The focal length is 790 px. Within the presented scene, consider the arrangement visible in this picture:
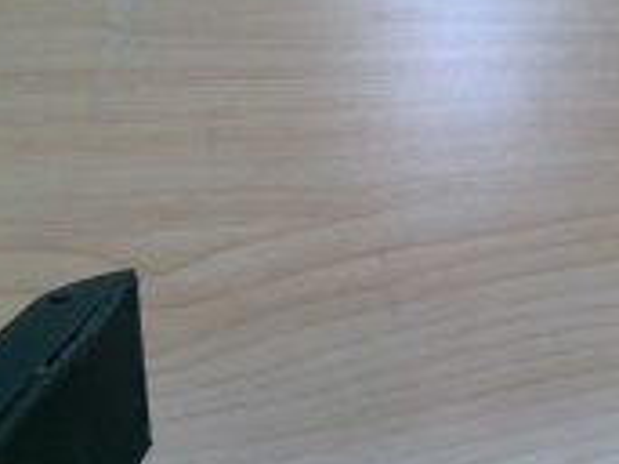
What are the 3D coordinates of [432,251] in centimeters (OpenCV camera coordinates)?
(3.2, 0.5, 20.2)

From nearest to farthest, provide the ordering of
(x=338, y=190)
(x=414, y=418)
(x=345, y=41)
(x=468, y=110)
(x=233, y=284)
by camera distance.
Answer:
(x=414, y=418)
(x=233, y=284)
(x=338, y=190)
(x=468, y=110)
(x=345, y=41)

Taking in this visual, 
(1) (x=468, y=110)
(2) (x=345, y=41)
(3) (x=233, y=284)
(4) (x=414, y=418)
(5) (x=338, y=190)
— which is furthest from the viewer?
(2) (x=345, y=41)

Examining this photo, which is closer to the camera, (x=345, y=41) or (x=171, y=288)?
(x=171, y=288)

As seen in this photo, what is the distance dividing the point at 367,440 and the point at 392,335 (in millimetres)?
28

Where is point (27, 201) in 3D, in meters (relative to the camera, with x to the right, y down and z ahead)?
(-0.075, -0.008, 0.218)

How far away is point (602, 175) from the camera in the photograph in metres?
0.219

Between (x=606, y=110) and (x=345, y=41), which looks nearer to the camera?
(x=606, y=110)

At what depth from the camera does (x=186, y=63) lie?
0.258 meters

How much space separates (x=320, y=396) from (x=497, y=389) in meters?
0.040

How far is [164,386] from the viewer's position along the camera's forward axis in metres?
0.178

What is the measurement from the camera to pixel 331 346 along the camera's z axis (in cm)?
18.4

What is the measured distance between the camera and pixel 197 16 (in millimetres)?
276

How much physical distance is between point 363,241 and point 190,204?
0.158 ft

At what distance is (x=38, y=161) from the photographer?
229 millimetres

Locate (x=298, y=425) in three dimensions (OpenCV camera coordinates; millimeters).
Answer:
(-2, 42, 171)

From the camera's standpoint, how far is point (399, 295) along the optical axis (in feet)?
0.633

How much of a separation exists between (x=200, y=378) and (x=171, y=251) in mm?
39

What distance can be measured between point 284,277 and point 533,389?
0.219ft

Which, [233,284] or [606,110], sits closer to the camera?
[233,284]

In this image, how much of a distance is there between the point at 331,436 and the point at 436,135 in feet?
0.333

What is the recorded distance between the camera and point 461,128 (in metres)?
0.234

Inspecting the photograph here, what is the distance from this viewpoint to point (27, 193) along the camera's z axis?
22.0cm
